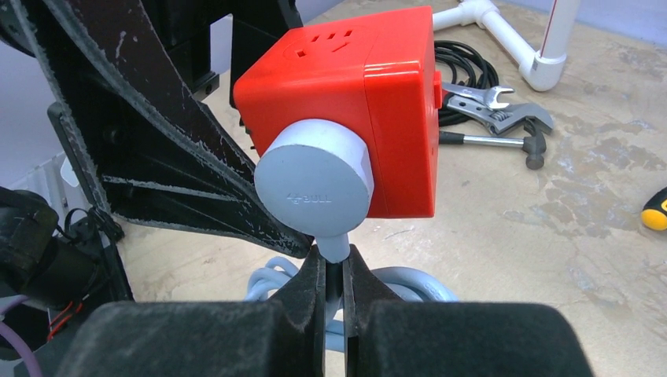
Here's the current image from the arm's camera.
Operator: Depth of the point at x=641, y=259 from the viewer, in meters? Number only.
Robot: 0.297
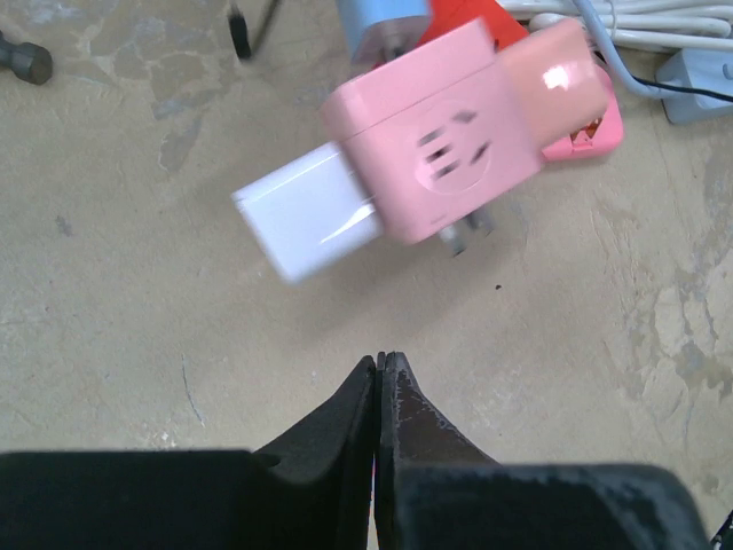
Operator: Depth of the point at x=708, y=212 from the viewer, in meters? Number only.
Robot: 0.312
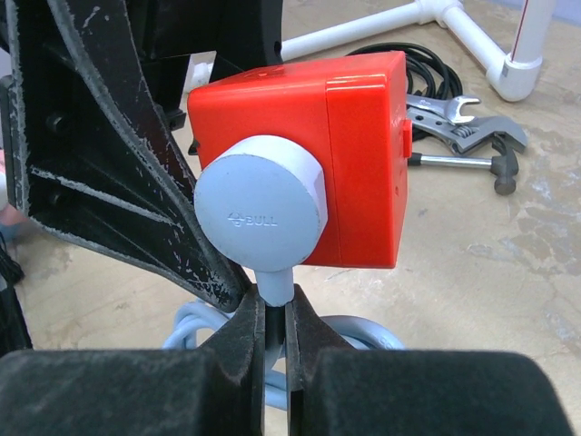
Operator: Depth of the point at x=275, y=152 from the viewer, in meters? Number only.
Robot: 0.097
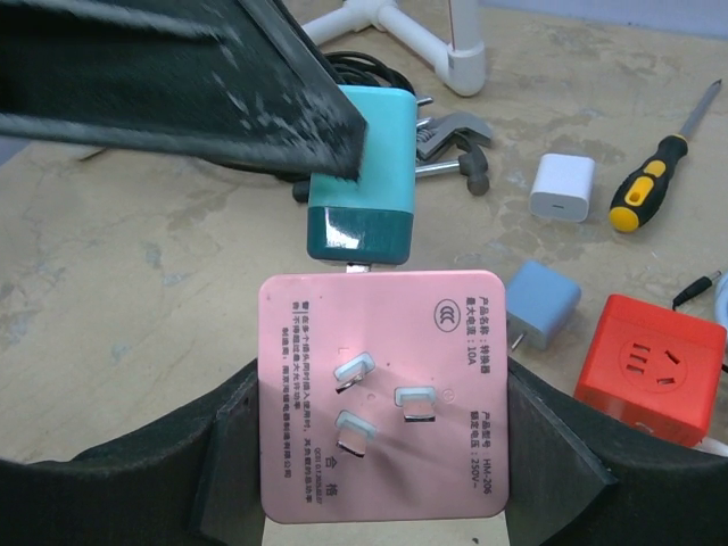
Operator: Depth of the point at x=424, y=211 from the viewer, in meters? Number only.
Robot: 0.399
